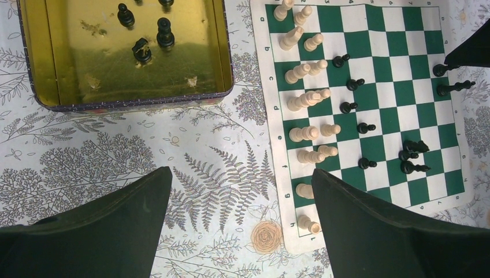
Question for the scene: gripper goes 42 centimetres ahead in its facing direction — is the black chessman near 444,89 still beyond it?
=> no
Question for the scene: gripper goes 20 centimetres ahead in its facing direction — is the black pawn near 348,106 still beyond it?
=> no
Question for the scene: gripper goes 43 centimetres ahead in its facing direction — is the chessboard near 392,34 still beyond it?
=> no
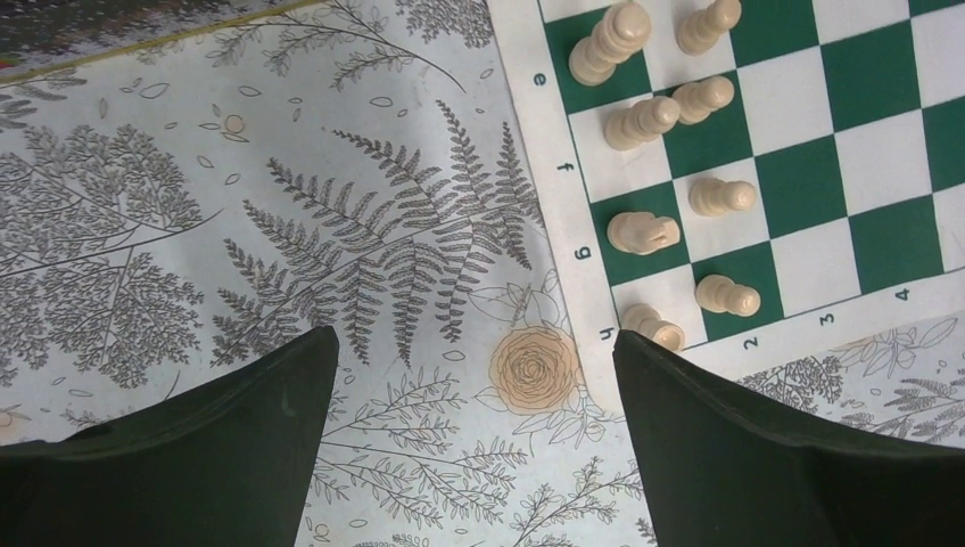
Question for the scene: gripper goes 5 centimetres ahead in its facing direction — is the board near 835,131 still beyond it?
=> yes
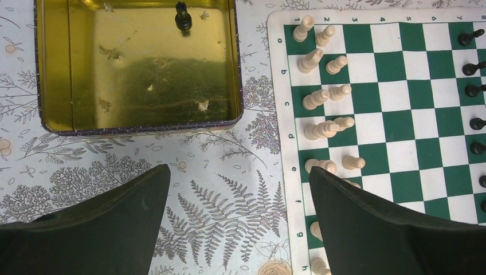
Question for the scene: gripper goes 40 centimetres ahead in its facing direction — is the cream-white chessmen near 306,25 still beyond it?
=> no
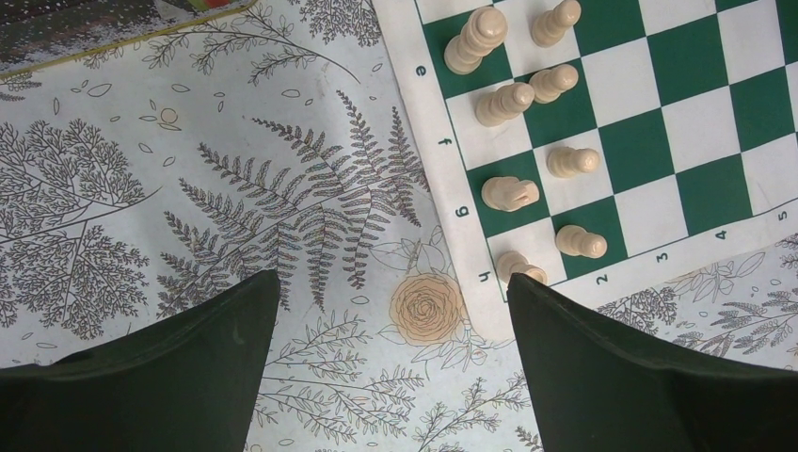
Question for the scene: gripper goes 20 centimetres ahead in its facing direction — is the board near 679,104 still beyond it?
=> no
